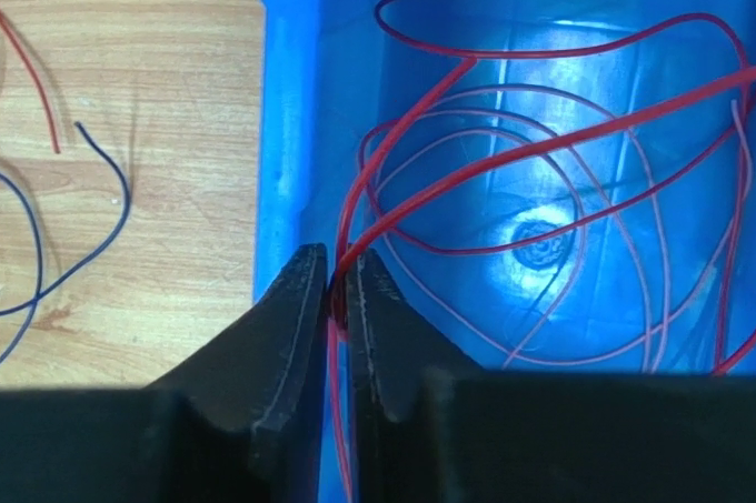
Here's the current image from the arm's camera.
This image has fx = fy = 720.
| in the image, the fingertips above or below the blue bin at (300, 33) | below |
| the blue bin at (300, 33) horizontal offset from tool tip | 6 mm left |
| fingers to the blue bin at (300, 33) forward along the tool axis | 30 mm |
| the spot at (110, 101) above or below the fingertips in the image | above |
